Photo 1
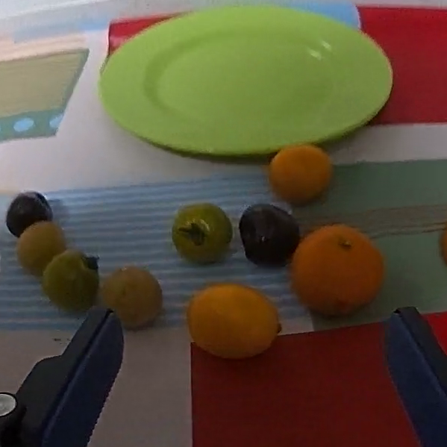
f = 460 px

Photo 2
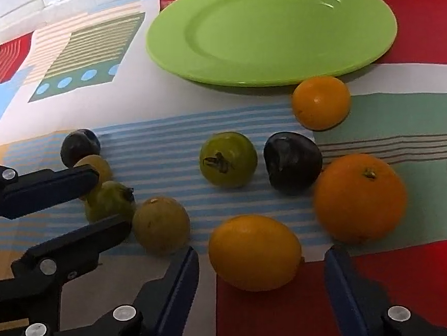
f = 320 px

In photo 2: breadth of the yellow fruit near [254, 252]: 4 cm.
